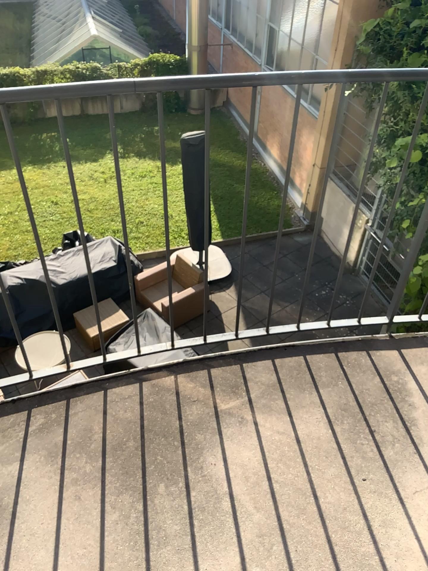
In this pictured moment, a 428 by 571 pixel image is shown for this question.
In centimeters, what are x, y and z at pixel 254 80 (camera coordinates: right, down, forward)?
(10, -53, 125)

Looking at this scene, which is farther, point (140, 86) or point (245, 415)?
point (245, 415)

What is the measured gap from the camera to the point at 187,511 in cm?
138

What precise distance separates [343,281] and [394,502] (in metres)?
0.73

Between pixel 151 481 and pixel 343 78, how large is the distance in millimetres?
1293

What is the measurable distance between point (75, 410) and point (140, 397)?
0.73 ft

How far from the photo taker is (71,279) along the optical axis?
1508 mm

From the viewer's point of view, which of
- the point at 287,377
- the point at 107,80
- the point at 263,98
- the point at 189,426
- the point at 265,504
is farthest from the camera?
the point at 287,377

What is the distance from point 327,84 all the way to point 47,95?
0.74 m

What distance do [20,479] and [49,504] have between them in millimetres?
126

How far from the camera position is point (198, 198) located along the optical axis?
145 centimetres

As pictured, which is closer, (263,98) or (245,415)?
(263,98)

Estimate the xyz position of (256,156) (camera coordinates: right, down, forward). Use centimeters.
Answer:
(12, -37, 140)

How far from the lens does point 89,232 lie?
5.19ft

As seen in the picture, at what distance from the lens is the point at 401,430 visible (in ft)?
5.31

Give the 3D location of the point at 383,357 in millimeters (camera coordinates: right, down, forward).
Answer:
(660, 286, 1869)

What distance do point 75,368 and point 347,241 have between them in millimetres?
1075

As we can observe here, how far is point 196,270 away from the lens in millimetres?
1621

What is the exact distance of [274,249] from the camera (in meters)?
1.69

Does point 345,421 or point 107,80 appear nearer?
point 107,80

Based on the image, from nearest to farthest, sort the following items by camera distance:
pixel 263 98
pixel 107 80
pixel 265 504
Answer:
1. pixel 107 80
2. pixel 263 98
3. pixel 265 504

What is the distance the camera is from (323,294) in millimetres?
1740

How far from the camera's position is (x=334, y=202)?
157 centimetres
